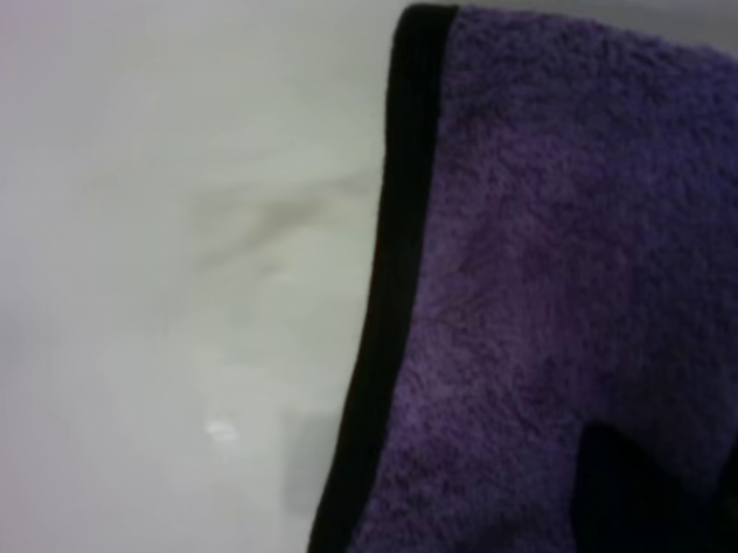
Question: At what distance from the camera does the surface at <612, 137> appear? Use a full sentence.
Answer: Along the camera's viewing axis, the surface at <612, 137> is 0.106 m out.

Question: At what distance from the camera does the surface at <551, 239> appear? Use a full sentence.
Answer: Along the camera's viewing axis, the surface at <551, 239> is 0.111 m out.

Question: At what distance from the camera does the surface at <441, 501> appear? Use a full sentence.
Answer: Along the camera's viewing axis, the surface at <441, 501> is 0.121 m out.

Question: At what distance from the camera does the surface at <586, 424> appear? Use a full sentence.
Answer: Along the camera's viewing axis, the surface at <586, 424> is 0.117 m out.

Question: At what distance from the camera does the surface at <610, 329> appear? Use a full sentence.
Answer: Along the camera's viewing axis, the surface at <610, 329> is 0.112 m out.

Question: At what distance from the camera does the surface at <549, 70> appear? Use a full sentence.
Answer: Along the camera's viewing axis, the surface at <549, 70> is 0.107 m out.

